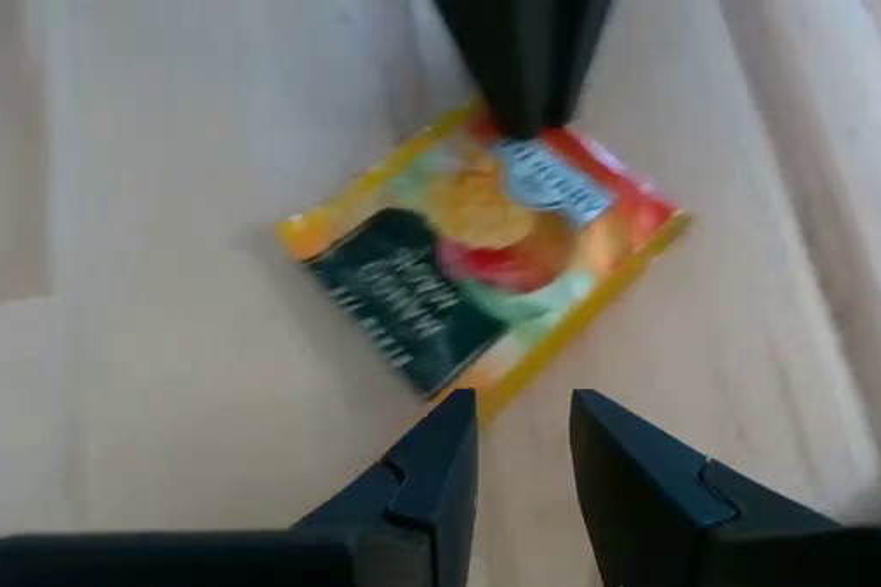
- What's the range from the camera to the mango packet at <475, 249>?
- The z-distance from the camera to the mango packet at <475, 249> is 12.8 centimeters.
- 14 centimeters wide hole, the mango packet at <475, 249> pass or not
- Yes
